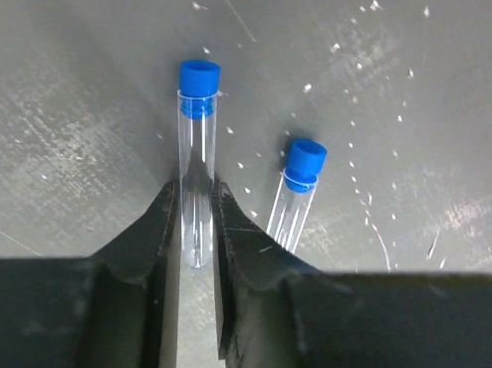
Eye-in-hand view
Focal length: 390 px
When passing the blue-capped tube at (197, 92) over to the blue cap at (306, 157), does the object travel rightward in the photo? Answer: Yes
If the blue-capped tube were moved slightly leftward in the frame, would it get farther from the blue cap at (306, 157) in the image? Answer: Yes
